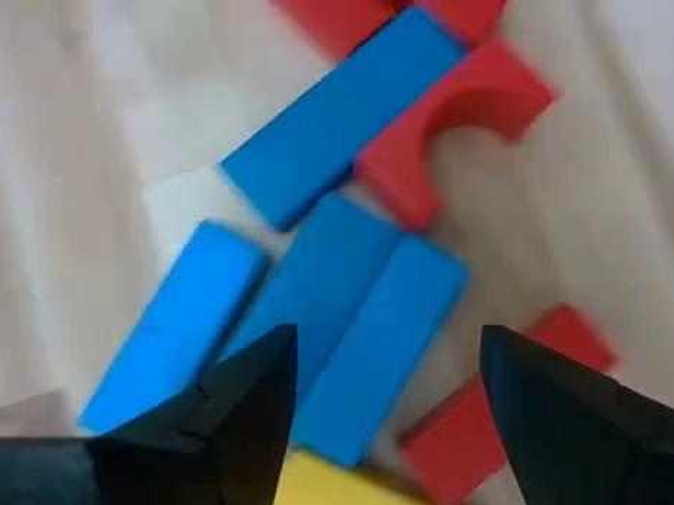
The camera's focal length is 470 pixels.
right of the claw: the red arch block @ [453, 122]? Yes
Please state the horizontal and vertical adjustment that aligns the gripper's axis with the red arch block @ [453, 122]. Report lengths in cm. Right 2.7 cm; up 4.6 cm
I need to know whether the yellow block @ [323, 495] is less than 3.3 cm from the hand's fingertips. No
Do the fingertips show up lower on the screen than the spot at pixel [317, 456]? No
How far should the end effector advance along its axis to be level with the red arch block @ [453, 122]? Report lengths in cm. 7.6 cm
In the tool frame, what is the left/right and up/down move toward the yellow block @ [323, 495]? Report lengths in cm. Left 1.8 cm; down 5.9 cm
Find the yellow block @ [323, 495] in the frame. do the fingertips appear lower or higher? Higher
